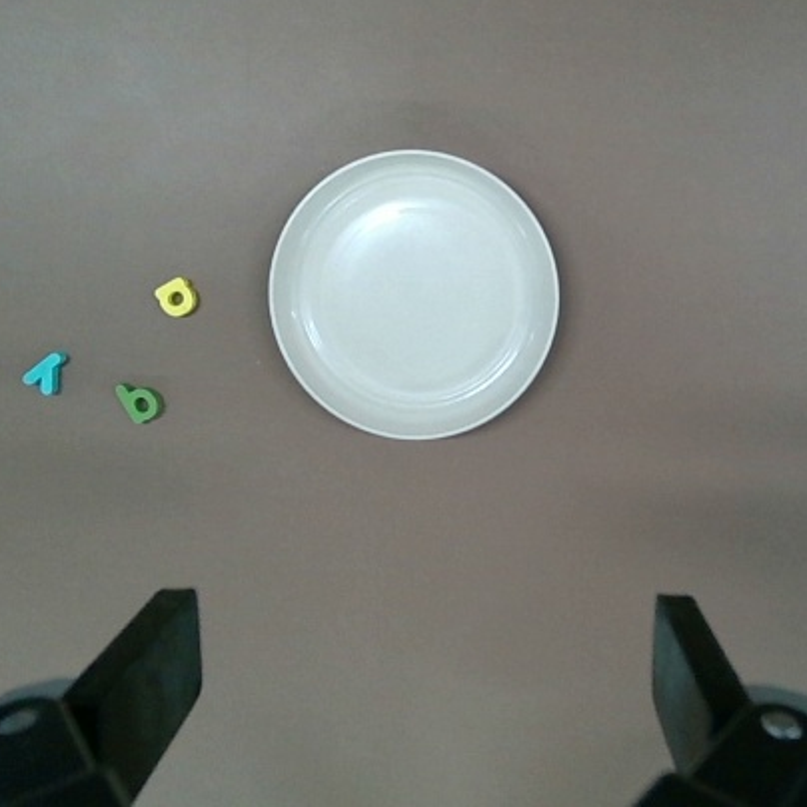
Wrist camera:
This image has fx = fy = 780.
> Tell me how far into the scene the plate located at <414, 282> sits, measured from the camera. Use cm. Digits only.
54.5
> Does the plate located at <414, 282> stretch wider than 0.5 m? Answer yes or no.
no
